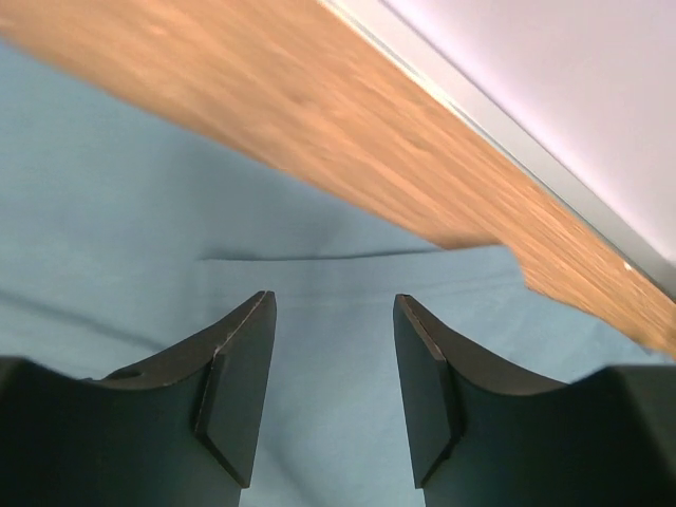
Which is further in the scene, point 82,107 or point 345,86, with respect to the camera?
point 345,86

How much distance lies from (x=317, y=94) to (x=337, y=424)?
17.1cm

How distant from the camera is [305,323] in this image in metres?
0.209

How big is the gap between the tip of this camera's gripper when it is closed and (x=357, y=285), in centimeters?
7.2

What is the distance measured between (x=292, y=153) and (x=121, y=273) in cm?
9.6

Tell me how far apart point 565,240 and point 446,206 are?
3.92 inches

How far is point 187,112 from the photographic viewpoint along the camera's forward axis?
189mm

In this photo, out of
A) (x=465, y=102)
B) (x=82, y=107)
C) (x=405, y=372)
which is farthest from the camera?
(x=465, y=102)

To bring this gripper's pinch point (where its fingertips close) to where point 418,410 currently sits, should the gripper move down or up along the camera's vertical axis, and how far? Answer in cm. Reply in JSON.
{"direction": "down", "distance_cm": 2.2}

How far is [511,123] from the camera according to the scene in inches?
10.30

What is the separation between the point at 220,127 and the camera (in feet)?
0.637

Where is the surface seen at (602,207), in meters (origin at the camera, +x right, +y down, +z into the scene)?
(0.193, -0.033, 0.300)

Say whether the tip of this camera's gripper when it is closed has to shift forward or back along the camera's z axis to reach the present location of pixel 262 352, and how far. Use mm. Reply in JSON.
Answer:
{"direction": "back", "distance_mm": 24}

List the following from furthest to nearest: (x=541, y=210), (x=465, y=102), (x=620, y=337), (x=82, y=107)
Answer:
(x=620, y=337) → (x=541, y=210) → (x=465, y=102) → (x=82, y=107)

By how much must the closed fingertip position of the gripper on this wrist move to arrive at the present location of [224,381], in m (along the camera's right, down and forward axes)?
(-0.021, 0.009, -0.064)

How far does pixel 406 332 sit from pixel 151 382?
75 millimetres

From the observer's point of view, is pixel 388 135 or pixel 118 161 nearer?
pixel 118 161

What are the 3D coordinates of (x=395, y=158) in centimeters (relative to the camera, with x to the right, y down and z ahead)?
(3.1, -5.2, 23.0)

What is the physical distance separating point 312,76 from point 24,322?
0.558 ft

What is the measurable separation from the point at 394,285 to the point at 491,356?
0.453 ft

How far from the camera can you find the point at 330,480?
0.215 metres

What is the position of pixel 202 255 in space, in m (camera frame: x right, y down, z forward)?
(-0.063, 0.001, 0.191)

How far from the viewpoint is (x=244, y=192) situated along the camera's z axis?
0.649ft

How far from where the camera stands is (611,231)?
306mm

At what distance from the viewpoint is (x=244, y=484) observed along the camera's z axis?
0.347 feet

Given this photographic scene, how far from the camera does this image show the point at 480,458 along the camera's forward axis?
6.2 centimetres

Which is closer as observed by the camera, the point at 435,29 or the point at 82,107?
the point at 82,107
